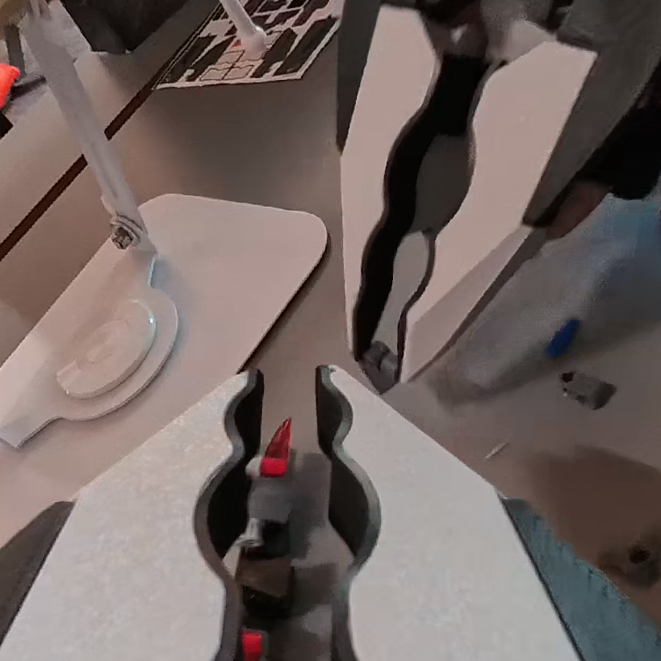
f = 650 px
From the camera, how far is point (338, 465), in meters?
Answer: I'd say 0.101 m.
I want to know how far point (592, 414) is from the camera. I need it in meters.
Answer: Approximately 0.223 m.
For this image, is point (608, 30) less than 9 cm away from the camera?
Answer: no
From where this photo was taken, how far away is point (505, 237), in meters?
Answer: That's 0.186 m.
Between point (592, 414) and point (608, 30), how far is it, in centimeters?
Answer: Roughly 11.4 cm.
